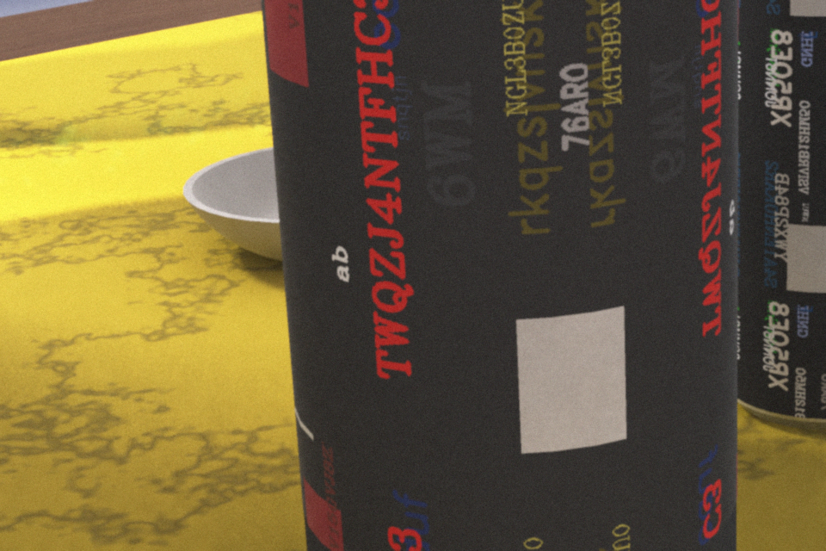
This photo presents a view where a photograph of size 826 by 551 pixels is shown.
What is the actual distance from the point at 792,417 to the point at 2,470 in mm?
209

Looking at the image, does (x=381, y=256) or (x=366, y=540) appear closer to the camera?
(x=381, y=256)

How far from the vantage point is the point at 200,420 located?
1.733 feet

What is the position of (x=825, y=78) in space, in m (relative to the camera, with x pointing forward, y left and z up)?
(0.464, -0.101, 0.048)

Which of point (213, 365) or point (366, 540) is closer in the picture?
point (366, 540)

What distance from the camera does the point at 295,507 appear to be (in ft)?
1.556

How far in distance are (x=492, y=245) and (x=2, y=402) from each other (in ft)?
0.865

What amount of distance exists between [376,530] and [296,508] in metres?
0.123

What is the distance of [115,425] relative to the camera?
0.528 meters

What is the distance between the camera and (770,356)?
1.624 ft

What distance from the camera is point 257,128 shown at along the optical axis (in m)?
0.818

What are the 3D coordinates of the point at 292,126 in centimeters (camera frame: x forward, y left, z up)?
(34.0, 2.1, 2.7)

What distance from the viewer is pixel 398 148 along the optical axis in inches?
12.70

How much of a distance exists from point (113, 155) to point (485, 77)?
497 mm

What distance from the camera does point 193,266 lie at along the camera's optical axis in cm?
65.2

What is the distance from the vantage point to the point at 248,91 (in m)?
0.882

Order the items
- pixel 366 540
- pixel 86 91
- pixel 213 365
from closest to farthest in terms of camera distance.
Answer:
pixel 366 540, pixel 213 365, pixel 86 91

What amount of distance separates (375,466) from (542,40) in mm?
87

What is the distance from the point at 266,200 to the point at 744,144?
248 millimetres

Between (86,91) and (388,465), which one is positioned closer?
(388,465)

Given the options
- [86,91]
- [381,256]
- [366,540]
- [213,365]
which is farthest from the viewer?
[86,91]

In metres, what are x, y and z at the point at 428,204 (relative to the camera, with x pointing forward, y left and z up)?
(0.324, -0.003, 0.012)

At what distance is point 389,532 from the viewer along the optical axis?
351 millimetres
